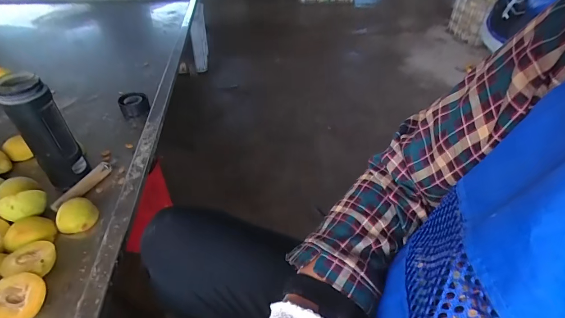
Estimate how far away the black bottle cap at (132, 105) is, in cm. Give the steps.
Edge pixels: (118, 104), (149, 104)
Actual size ~ 7.3 cm
Size in the image = 149 - 118 = 31 px
Focal length ~ 320 px
Distance = focal length * actual size / size in the image = 320 * 7.3 / 31 = 75.4 cm
